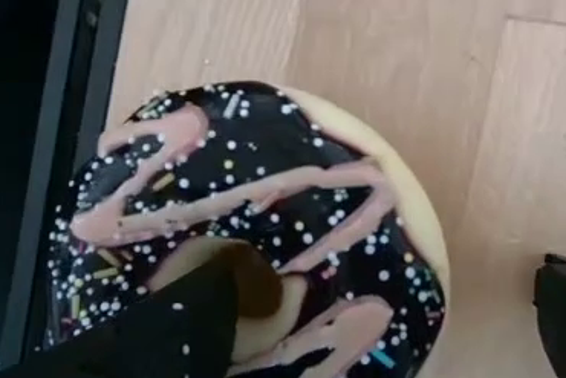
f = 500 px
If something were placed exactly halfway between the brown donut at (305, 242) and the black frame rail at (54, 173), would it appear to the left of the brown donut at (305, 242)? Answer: Yes
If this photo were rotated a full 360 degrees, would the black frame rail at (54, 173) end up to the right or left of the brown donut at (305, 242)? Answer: Left
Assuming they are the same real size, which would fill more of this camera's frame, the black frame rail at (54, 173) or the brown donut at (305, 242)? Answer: The brown donut
